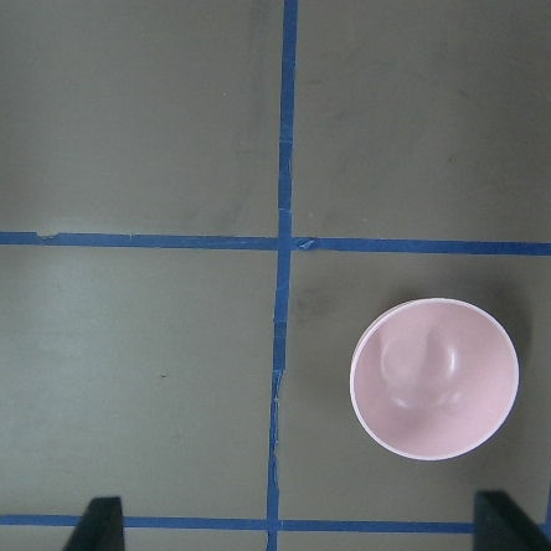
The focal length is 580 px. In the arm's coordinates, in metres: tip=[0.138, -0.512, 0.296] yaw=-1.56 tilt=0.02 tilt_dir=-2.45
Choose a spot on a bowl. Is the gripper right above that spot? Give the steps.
Bowl: at (436, 369)
Going straight down, the gripper lands at: (265, 329)
Error right in the picture ≈ 0.135 m
Error up in the picture ≈ -0.035 m
Picture right, in the arm's axes = (cos(yaw), sin(yaw)) = (cos(-1.56), sin(-1.56)) = (0.011, -1.000)
Picture up, in the arm's axes = (-sin(yaw), cos(yaw)) = (1.000, 0.011)
Move = error right * picture right + error up * picture up = 0.135 * (0.011, -1.000) + (-0.035) * (1.000, 0.011) = (-0.034, -0.135) m
Goal = tip + move = (0.138, -0.512) + (-0.034, -0.135) = (0.104, -0.647) m
Length of the move = sqrt((-0.034)^2 + (-0.135)^2) = 0.139 m
Lined up (within 0.02 m)? 0.139 >= 0.02, so no
